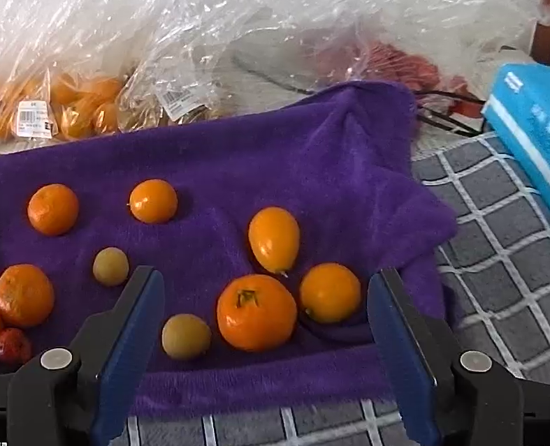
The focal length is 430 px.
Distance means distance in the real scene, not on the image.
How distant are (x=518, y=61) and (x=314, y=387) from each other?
46.1 centimetres

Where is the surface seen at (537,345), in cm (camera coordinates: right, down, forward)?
(15.5, 7.8, 21.6)

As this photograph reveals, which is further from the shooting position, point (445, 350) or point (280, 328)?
point (280, 328)

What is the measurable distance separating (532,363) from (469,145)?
18.6 cm

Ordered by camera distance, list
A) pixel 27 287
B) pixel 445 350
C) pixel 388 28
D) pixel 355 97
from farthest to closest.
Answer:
pixel 388 28 > pixel 355 97 > pixel 27 287 > pixel 445 350

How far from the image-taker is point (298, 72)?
1.150 ft

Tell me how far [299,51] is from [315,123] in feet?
0.206

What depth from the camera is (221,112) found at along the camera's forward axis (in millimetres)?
353

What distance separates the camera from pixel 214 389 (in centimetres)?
20.1

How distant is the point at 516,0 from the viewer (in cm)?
33.6

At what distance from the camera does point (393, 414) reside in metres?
0.212

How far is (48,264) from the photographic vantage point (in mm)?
284

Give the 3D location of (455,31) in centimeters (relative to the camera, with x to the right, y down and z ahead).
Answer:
(18.7, -19.1, 38.1)

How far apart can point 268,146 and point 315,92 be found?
7.3 cm

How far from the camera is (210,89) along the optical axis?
340 millimetres

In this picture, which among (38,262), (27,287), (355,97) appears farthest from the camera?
(355,97)

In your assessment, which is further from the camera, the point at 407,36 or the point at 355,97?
the point at 407,36

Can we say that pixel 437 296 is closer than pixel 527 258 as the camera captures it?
Yes

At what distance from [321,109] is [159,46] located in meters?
0.151

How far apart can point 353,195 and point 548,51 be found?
0.431 metres

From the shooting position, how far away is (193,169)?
1.107 ft

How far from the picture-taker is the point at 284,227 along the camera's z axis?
0.867ft

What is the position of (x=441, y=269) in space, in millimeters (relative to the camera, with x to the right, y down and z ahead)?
(105, 31, 258)
